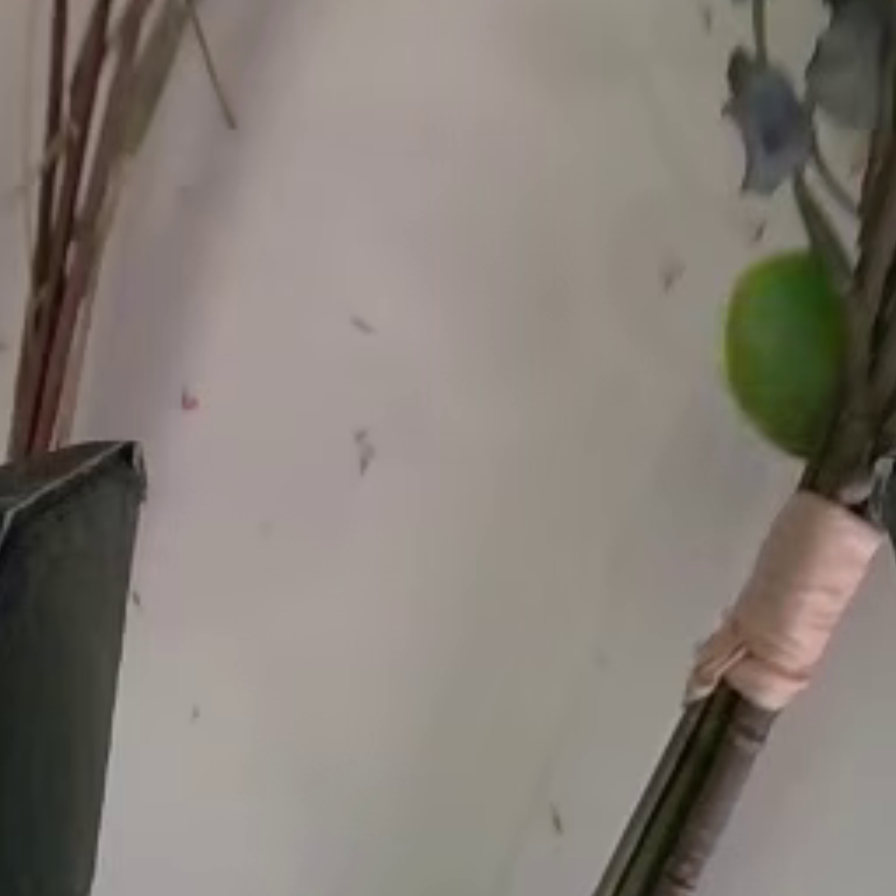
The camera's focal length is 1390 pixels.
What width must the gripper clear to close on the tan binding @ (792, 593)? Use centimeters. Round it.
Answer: approximately 1 centimeter
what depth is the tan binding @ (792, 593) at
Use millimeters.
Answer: approximately 165 millimeters
